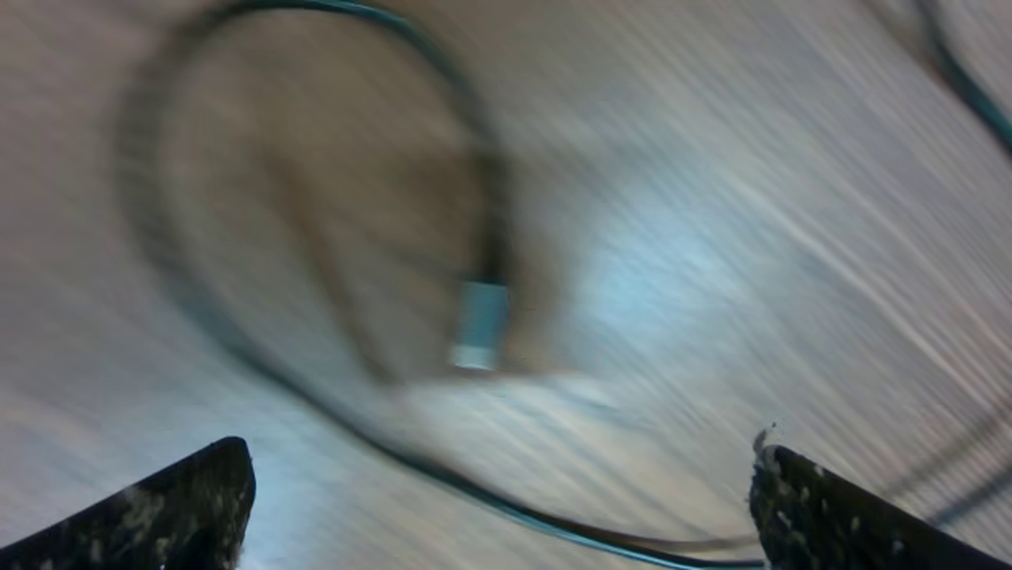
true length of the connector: 1.1 in
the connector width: 0.5 in
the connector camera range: 6.5 in
